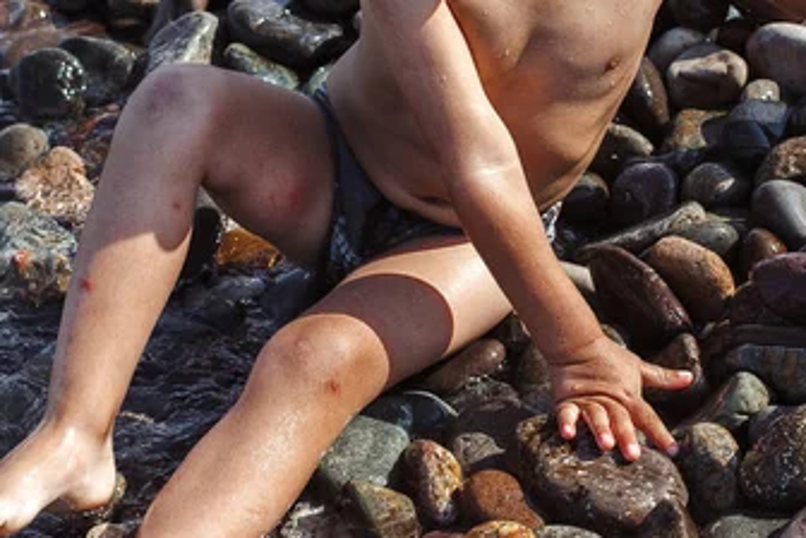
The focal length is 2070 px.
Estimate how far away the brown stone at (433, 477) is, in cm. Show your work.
Endpoints: (420, 439), (450, 524)
Physical size ≈ 15.9 cm
Size in the image = √((450 - 420)² + (524 - 439)²) = 90 px
Depth = focal length × physical size / size in the image = 2070 × 15.9 / 90 = 365.7 cm
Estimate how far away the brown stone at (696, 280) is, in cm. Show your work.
Endpoints: (657, 241), (719, 320)
Physical size ≈ 19.3 cm
Size in the image = √((719 - 657)² + (320 - 241)²) = 100 px
Depth = focal length × physical size / size in the image = 2070 × 19.3 / 100 = 399.5 cm
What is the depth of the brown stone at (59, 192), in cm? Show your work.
Endpoints: (18, 177), (88, 212)
Physical size ≈ 17.9 cm
Size in the image = √((88 - 18)² + (212 - 177)²) = 78 px
Depth = focal length × physical size / size in the image = 2070 × 17.9 / 78 = 475.0 cm
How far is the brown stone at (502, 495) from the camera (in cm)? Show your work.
Endpoints: (465, 514), (539, 514)
Physical size ≈ 12.8 cm
Size in the image = 539 - 465 = 74 px
Depth = focal length × physical size / size in the image = 2070 × 12.8 / 74 = 358.1 cm
